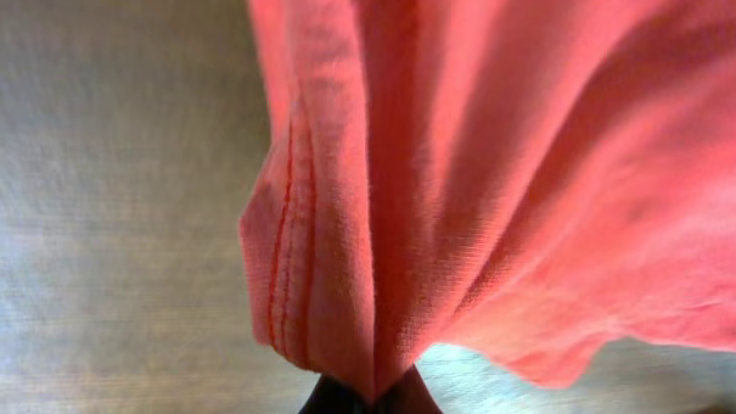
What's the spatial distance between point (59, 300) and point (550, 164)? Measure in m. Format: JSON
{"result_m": 0.197}
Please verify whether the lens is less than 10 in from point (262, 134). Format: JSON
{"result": true}
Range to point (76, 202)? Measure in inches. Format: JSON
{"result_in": 5.2}
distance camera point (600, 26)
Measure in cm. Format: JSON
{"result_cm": 15.1}
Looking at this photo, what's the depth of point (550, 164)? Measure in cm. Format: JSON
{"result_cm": 16.6}
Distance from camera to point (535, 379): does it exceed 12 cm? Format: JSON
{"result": true}
